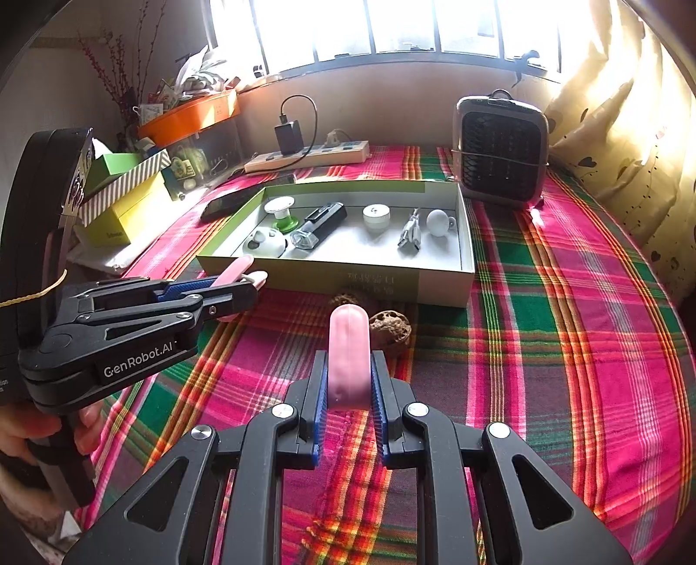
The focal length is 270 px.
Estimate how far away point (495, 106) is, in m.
0.204
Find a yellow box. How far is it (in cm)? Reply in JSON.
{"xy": [122, 222], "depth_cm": 37.0}
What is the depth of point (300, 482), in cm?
11.7
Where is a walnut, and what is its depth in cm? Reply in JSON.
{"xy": [390, 328], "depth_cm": 15.3}
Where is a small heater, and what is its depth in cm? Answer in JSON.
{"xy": [499, 136], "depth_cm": 22.1}
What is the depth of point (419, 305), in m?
0.193
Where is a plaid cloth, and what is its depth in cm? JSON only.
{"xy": [569, 346], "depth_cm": 14.2}
